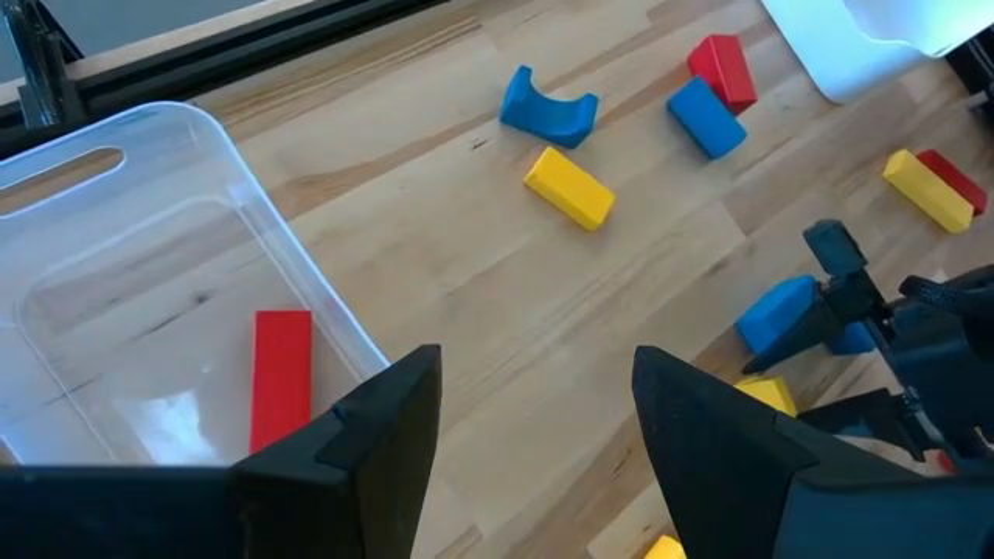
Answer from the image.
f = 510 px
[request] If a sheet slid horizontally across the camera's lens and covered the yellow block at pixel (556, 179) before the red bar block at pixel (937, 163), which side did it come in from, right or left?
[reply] Left
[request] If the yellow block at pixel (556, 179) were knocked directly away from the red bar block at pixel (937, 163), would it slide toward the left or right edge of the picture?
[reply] Left
